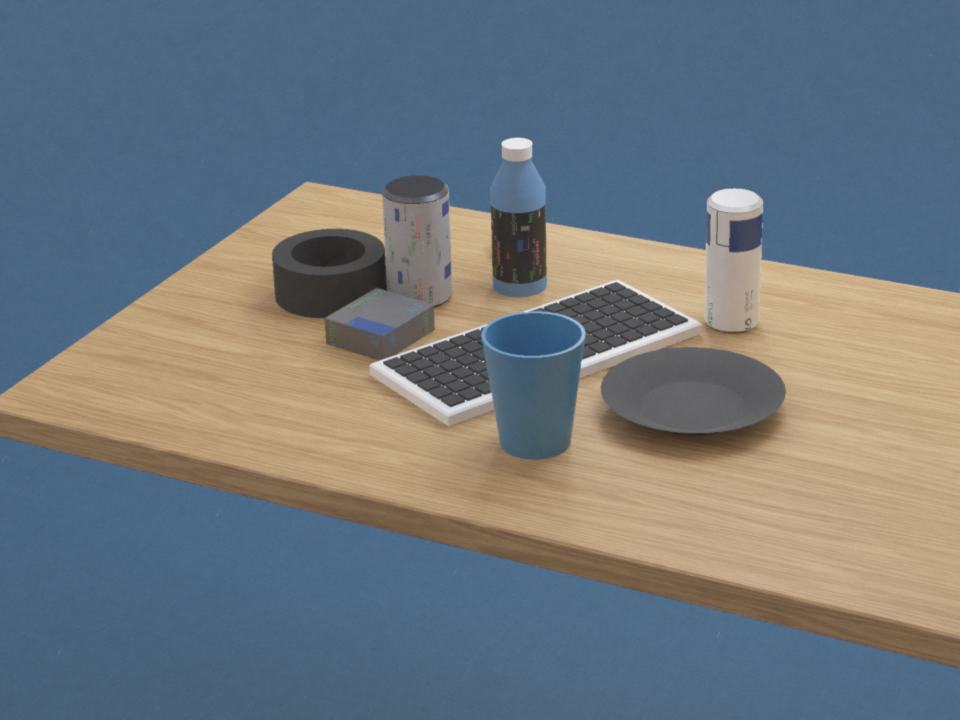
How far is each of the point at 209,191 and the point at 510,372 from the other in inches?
89.48

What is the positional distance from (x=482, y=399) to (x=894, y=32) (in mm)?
2999

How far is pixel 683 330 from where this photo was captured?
213.3 cm

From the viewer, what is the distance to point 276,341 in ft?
7.099

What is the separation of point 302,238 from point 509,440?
43.2cm

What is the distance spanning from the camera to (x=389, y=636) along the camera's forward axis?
2.769 m

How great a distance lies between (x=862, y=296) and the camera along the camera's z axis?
2.219 metres

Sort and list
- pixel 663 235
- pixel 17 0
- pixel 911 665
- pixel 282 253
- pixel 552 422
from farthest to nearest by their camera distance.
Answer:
1. pixel 17 0
2. pixel 663 235
3. pixel 911 665
4. pixel 282 253
5. pixel 552 422

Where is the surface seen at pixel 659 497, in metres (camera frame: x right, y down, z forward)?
(0.153, 0.117, 1.878)

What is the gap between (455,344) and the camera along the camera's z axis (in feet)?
6.935

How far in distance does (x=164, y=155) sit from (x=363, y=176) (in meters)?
0.411

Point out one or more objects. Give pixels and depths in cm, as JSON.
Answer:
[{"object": "box", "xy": [379, 324], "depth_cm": 212.5}]

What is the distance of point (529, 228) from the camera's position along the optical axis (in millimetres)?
2206

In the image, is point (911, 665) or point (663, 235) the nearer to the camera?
point (911, 665)

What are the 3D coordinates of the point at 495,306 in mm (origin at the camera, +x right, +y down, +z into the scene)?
(16, -54, 2221)

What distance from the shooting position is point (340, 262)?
2.282 m

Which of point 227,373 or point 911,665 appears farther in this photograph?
point 911,665

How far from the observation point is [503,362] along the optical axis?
6.213ft
